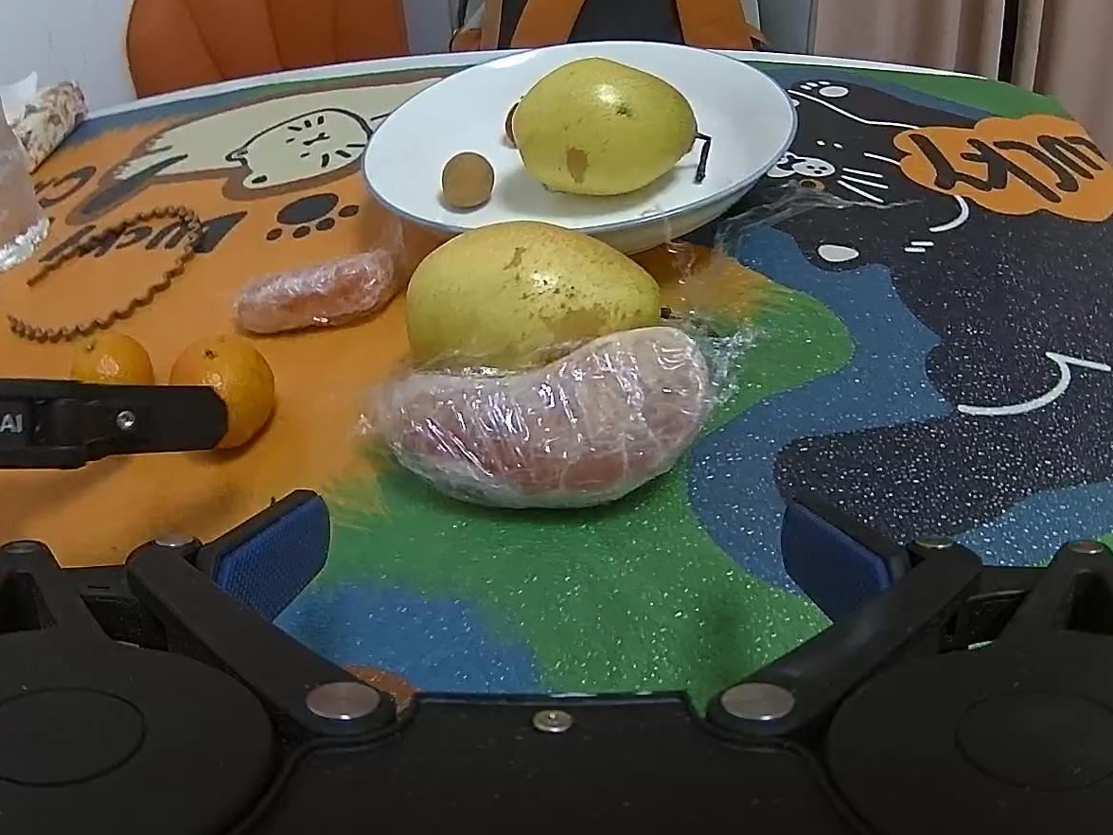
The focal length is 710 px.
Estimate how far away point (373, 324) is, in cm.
29.0
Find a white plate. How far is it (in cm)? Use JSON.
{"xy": [759, 119], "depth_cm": 31.9}
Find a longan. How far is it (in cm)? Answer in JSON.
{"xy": [465, 178], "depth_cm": 32.6}
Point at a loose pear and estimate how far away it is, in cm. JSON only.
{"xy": [526, 291], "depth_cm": 20.7}
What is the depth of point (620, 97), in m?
0.289
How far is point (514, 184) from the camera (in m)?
0.347
